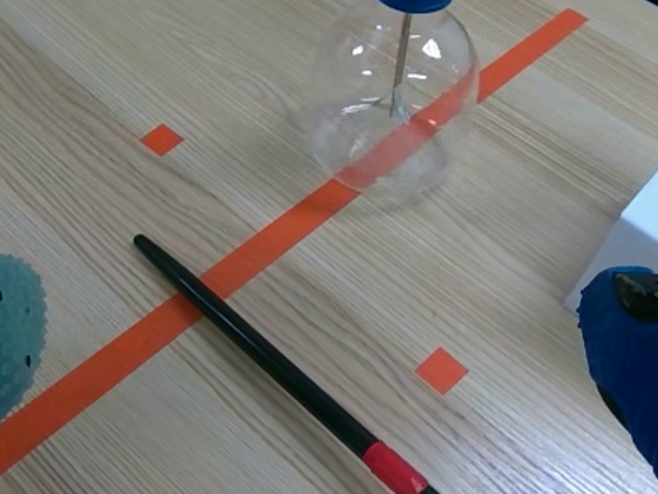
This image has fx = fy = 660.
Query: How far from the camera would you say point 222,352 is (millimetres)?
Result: 322
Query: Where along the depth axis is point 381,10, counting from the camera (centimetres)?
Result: 31.9
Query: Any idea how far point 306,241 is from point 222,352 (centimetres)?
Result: 7.9
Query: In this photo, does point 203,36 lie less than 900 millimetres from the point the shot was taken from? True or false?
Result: True
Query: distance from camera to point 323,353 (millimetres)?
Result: 324
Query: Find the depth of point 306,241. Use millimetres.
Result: 364
